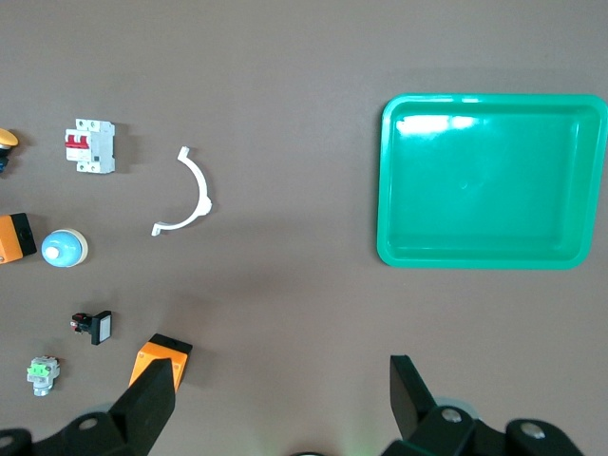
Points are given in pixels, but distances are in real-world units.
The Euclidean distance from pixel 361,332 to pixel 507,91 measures 44.9 cm.
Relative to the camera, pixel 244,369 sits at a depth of 65.5 cm.
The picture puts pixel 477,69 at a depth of 54.9 cm.
